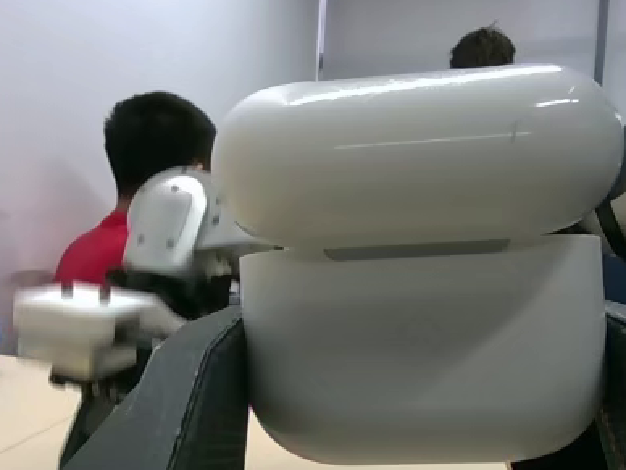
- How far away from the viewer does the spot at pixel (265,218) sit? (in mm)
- 84 mm.
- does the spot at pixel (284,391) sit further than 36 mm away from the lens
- Yep.
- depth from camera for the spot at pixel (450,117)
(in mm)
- 78 mm.
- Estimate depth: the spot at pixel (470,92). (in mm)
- 79 mm.
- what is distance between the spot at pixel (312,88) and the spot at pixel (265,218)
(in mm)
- 18 mm.
